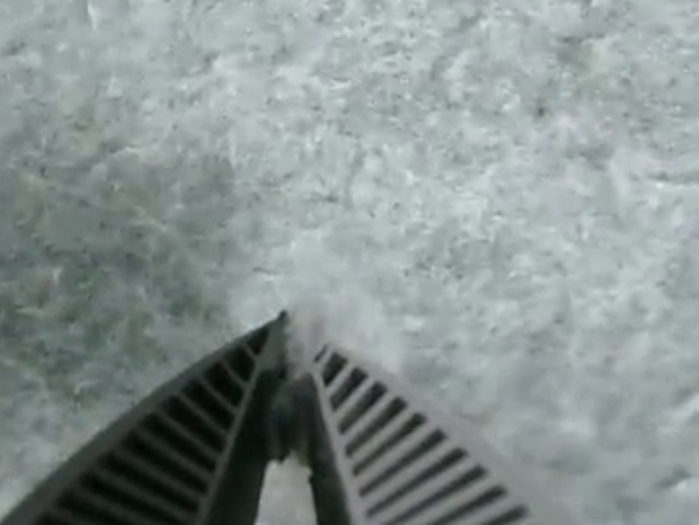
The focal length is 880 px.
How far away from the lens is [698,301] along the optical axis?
0.556 feet

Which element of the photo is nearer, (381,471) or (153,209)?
(381,471)

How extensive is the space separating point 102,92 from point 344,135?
0.156ft

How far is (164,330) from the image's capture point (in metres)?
0.161

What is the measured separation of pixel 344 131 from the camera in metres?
0.169

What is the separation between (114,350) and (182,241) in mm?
23

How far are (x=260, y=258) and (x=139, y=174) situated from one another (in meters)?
0.028

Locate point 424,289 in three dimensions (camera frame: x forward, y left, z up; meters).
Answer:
(0.166, -0.014, -0.005)

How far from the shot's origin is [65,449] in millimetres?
157

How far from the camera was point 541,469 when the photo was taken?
163 millimetres

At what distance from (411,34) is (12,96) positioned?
7.8cm

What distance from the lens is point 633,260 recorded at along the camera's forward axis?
0.170 m

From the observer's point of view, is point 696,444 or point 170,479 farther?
point 696,444

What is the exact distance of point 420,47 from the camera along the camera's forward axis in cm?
17.4

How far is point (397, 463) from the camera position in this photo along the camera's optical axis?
0.334 ft

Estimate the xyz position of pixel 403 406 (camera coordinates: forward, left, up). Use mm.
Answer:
(113, -7, -18)

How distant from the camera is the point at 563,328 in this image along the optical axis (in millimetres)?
167

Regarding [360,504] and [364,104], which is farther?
[364,104]

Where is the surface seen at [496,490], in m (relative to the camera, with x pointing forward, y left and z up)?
(0.095, -0.015, -0.024)

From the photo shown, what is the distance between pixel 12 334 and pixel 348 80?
0.079 m

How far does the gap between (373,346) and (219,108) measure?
0.178 ft
